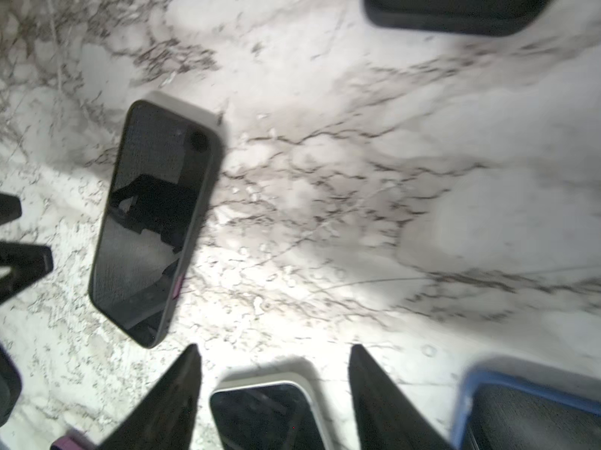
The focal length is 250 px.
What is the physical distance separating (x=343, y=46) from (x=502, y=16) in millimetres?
64

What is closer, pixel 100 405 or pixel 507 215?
pixel 507 215

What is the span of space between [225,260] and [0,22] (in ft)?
0.970

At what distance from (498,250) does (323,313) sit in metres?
0.087

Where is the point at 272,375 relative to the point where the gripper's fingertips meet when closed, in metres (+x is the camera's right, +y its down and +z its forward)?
(-0.007, 0.036, 0.055)

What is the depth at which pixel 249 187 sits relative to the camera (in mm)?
150

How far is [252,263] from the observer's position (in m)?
0.154

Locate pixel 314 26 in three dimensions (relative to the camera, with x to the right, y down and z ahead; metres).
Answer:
(0.007, -0.099, 0.132)

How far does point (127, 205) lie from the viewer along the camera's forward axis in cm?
16.6

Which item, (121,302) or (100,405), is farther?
(100,405)

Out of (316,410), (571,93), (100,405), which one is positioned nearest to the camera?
(571,93)

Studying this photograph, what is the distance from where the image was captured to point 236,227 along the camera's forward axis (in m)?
0.154

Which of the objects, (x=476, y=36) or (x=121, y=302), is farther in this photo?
(x=121, y=302)

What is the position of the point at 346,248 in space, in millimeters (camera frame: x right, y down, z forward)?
(24, 12, 139)

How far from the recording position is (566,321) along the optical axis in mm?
119

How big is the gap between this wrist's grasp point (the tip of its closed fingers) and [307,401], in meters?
0.062

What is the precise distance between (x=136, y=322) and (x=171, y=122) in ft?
0.438

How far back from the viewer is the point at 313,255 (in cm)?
14.4

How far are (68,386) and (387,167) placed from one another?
1.012 ft

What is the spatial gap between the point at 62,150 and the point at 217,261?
0.165 m

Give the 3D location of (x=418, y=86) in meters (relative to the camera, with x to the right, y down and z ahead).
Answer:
(0.055, -0.062, 0.124)

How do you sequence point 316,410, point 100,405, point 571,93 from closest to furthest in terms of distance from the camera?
1. point 571,93
2. point 316,410
3. point 100,405

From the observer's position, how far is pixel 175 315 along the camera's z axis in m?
0.173

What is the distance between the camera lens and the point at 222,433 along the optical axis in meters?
0.157

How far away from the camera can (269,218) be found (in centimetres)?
14.8

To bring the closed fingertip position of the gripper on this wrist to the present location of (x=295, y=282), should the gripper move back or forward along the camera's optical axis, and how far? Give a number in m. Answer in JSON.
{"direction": "forward", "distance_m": 0.052}

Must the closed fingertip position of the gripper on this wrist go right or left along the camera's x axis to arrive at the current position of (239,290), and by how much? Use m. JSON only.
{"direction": "left", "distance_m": 0.029}
